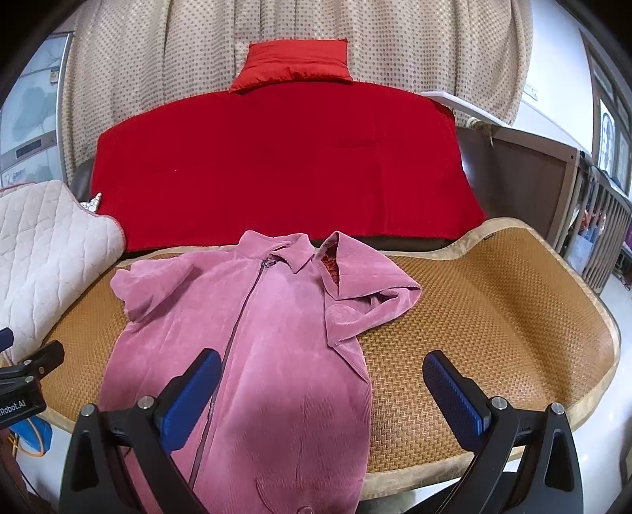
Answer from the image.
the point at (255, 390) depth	27.2cm.
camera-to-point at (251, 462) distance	20.9cm.
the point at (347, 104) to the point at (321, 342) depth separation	27.9cm.
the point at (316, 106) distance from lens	61.5cm.
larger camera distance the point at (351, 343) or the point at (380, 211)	The point at (380, 211).
